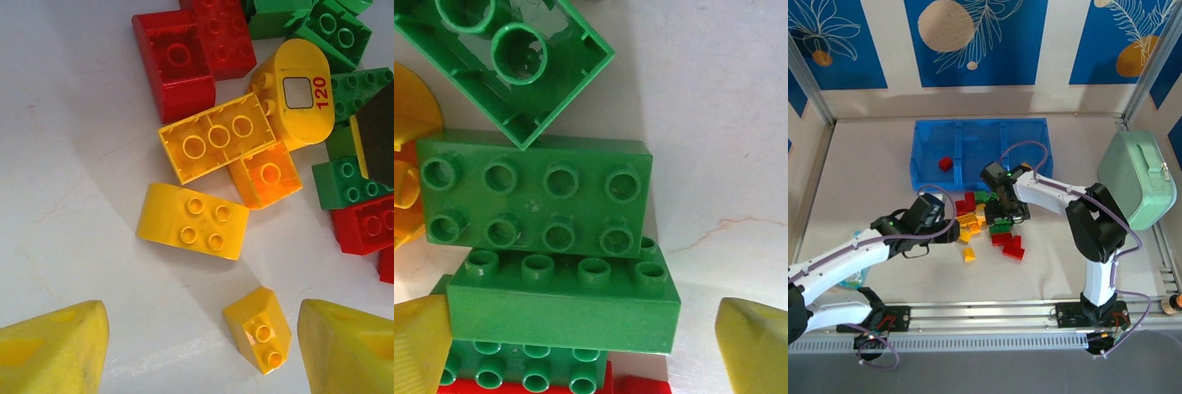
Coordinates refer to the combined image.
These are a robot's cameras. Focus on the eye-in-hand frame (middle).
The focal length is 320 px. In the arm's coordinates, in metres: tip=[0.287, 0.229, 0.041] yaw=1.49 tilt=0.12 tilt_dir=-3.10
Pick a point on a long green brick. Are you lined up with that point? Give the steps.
Long green brick: pixel (563, 304)
Spot straight below the gripper: (586, 311)
Offset right in the picture ≈ -0.007 m
Offset up in the picture ≈ 0.006 m
Picture right, in the arm's axes = (cos(yaw), sin(yaw)) = (cos(1.49), sin(1.49)) = (0.081, 0.997)
Picture up, in the arm's axes = (-sin(yaw), cos(yaw)) = (-0.997, 0.081)
Move = offset right · picture right + offset up · picture up = -0.007 · (0.081, 0.997) + 0.006 · (-0.997, 0.081) = (-0.007, -0.006) m
Goal = tip + move = (0.287, 0.229) + (-0.007, -0.006) = (0.280, 0.223) m
Length of the move = √((-0.007)² + (-0.006)²) = 0.009 m
Lined up (within 0.02 m)? 0.009 < 0.02, so yes
